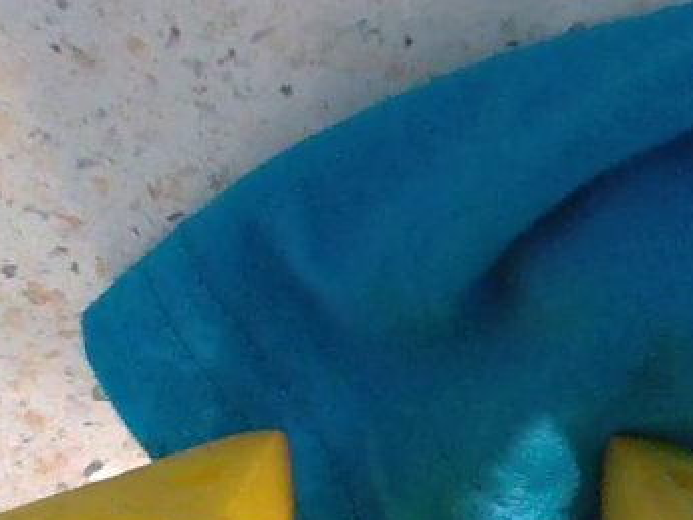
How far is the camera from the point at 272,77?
10.3 centimetres

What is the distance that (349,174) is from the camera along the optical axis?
0.316 ft

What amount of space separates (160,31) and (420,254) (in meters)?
0.045

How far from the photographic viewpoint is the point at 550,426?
87mm

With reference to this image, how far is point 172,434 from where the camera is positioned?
0.107m

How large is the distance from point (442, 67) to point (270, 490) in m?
0.055

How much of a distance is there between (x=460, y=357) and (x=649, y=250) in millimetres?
25

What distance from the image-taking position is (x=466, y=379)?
9.1 cm

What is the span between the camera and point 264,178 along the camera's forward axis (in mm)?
101

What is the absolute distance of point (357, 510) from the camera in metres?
0.098

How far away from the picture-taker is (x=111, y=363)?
0.108 metres

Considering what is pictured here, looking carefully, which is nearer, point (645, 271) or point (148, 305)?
point (645, 271)

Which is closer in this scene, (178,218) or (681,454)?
(681,454)

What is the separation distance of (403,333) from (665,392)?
0.099ft

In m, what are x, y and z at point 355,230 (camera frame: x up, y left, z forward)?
(0.004, -0.001, 0.096)

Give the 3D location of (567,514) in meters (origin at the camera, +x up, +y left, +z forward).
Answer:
(-0.030, -0.026, 0.092)

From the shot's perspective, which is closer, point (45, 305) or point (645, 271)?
point (645, 271)

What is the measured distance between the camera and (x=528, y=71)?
9.0 cm

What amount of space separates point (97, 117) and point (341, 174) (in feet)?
0.114

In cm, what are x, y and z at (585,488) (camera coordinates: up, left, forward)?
(-2.6, -2.8, 9.1)

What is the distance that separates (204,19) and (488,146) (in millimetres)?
41
